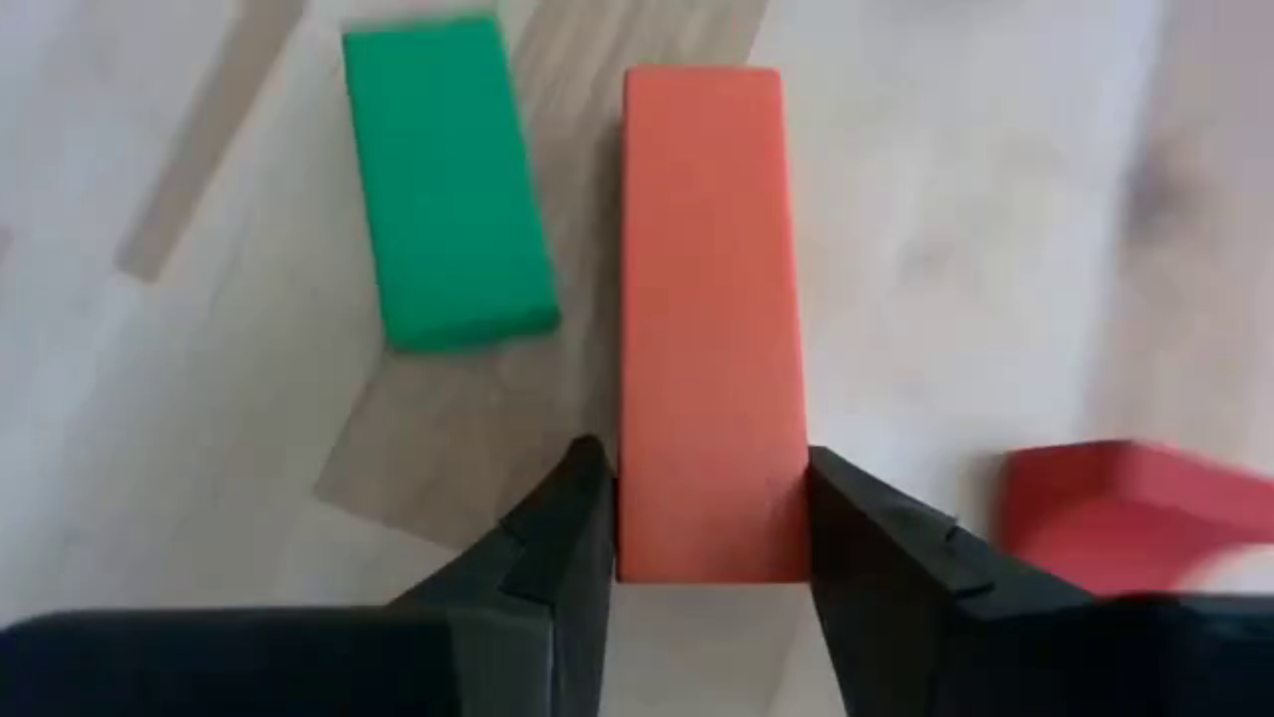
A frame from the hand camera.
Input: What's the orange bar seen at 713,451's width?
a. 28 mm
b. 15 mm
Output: a.
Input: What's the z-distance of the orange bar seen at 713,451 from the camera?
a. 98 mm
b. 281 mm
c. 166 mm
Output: a.
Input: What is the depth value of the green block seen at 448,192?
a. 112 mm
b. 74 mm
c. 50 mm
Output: a.
